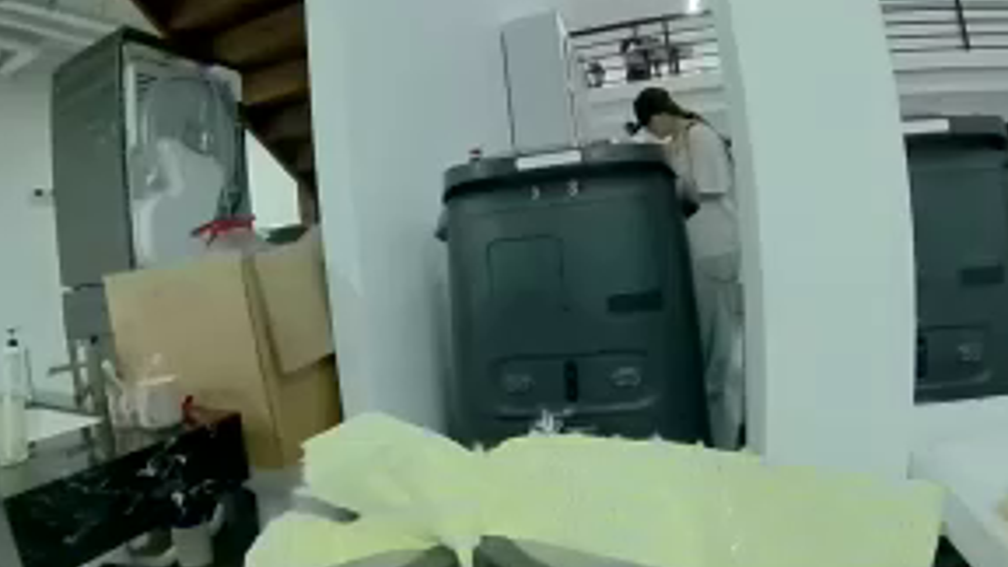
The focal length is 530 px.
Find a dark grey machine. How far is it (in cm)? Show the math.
Pixel: (568, 250)
Opposite edges: (450, 306), (691, 291)
Span in the image = sqrt((691 - 450)^2 + (306 - 291)^2) = 241 px
True span ≈ 52.6 cm
Depth = focal length * true span / span in the image = 530 * 52.6 / 241 = 115.7 cm
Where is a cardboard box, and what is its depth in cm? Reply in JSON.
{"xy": [243, 327], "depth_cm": 103.3}
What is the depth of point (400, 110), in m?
1.369
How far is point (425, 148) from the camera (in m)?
1.502
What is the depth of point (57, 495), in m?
0.651
